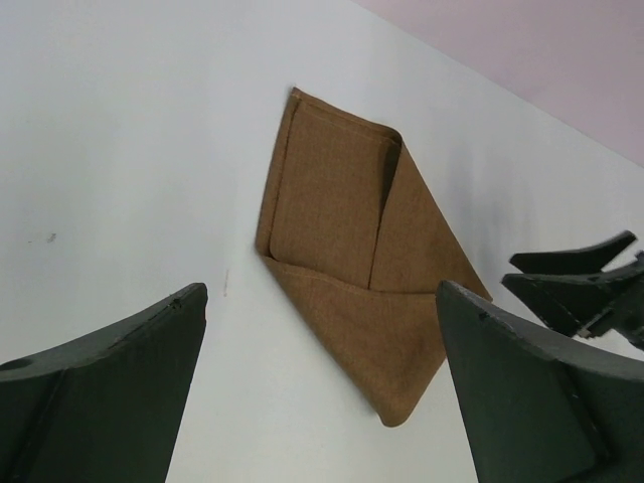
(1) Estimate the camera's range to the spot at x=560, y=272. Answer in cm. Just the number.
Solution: 43.6
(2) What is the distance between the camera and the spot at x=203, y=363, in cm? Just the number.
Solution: 33.5
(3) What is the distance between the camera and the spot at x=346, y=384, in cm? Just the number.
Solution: 39.2
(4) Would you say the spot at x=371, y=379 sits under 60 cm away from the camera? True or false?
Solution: true
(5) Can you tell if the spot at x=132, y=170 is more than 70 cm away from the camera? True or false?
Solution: false
